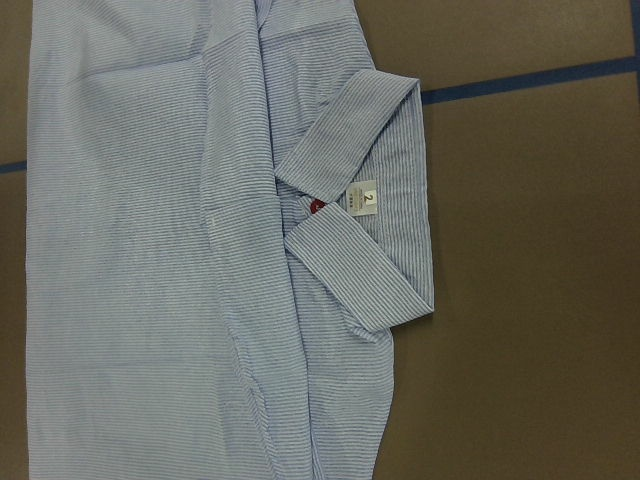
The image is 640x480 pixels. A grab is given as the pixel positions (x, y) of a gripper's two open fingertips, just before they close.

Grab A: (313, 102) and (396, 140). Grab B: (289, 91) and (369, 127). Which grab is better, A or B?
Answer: A

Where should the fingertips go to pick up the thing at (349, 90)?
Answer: [[325, 76], [408, 133]]

